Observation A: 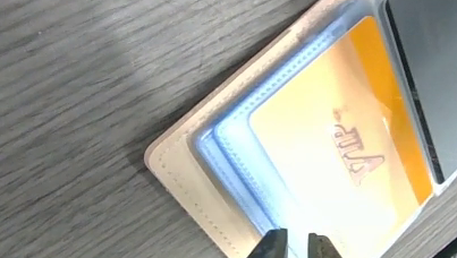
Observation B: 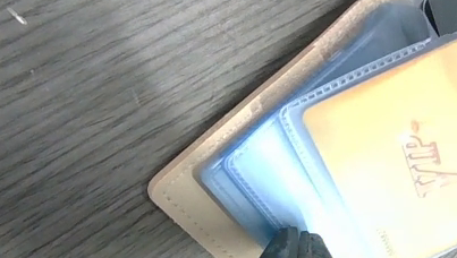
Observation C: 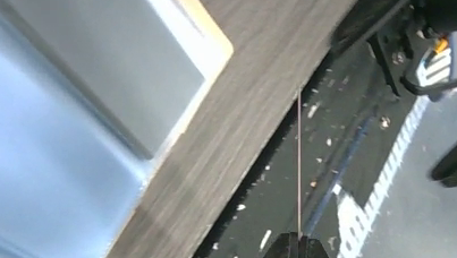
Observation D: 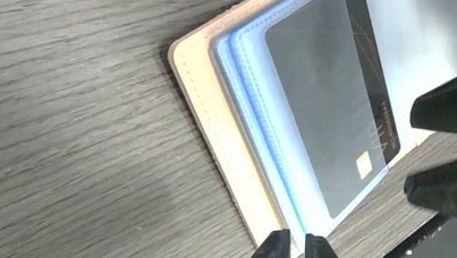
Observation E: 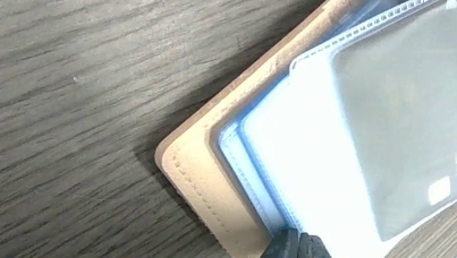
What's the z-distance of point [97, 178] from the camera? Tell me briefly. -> Roughly 4.5 in.
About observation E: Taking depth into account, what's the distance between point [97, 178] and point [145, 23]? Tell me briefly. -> Roughly 1.4 in in a straight line.
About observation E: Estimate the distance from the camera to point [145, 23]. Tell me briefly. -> Looks like 4.4 in.
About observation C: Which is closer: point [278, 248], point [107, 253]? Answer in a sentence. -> That would be point [278, 248].
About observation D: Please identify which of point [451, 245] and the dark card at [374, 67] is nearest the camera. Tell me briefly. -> The dark card at [374, 67], it seems.
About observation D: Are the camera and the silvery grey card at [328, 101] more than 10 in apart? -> Nope
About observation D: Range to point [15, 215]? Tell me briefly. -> 5.6 in, roughly.
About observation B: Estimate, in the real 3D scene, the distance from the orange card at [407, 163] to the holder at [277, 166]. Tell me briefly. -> ~1.5 in
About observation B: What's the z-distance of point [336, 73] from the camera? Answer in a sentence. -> Its depth is about 5.2 in.
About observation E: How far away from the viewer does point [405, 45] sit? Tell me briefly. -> Estimated at 5.1 in.
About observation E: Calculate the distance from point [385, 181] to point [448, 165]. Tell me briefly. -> Best guess: 1.0 in.
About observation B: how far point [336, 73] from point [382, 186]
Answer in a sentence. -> My estimate is 1.4 in.
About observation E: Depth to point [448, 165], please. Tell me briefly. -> Roughly 6.3 in from the viewpoint.
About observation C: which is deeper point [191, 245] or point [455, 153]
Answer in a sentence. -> The farther one is point [191, 245].
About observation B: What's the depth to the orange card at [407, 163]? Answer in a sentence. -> I'd estimate 5.3 in.
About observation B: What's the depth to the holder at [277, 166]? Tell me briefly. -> 5.2 in, roughly.
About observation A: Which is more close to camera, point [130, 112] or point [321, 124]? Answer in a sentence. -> Pretty sure it's point [130, 112].
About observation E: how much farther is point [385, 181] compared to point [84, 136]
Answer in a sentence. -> That's about 1.7 in.
